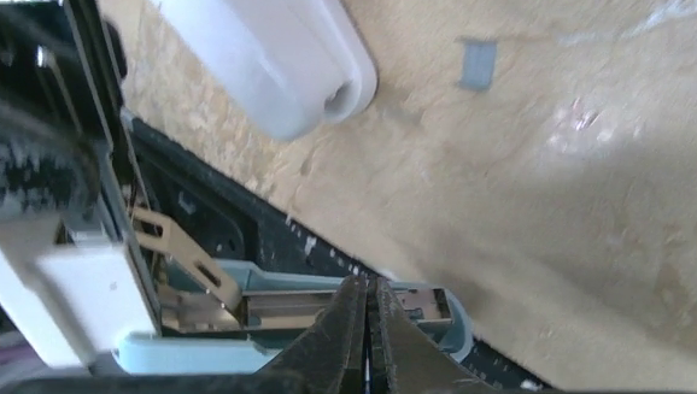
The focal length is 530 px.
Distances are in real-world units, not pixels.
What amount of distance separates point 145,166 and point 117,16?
87 mm

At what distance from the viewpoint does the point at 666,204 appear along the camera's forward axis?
0.403 feet

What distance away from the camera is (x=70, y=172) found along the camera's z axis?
8.2cm

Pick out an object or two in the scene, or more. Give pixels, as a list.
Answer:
- silver metal staple channel [267,311]

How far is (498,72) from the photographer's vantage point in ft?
0.477

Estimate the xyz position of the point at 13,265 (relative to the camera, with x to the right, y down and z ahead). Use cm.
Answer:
(-6.3, 1.3, 10.1)

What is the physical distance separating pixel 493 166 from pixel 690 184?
53 mm

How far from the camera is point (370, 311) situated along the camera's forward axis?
0.374 ft

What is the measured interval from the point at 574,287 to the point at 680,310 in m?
0.028

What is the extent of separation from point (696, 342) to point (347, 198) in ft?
0.418

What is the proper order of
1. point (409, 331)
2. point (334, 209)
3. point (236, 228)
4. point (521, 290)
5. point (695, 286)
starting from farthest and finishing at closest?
point (236, 228) → point (334, 209) → point (521, 290) → point (695, 286) → point (409, 331)

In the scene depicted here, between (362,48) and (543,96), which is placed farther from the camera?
(362,48)

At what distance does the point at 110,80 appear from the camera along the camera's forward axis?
0.095 m

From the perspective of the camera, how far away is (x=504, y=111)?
14.8cm

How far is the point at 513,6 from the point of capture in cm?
13.7

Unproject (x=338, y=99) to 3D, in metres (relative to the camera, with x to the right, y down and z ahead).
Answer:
(-0.003, -0.032, 0.175)

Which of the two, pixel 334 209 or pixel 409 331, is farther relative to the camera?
pixel 334 209

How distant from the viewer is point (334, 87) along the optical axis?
0.164 meters
